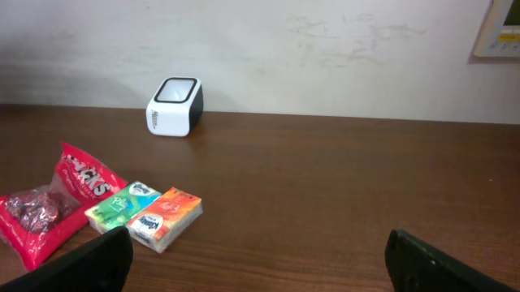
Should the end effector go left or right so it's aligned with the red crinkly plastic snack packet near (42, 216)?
left
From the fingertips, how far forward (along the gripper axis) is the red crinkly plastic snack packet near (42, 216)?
0.15 meters
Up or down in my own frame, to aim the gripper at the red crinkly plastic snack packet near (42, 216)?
down
